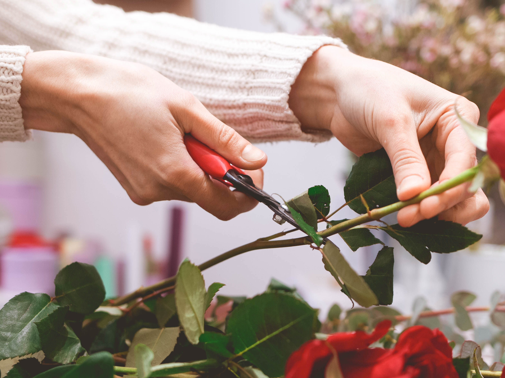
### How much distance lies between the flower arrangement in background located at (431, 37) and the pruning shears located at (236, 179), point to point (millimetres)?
443 millimeters.

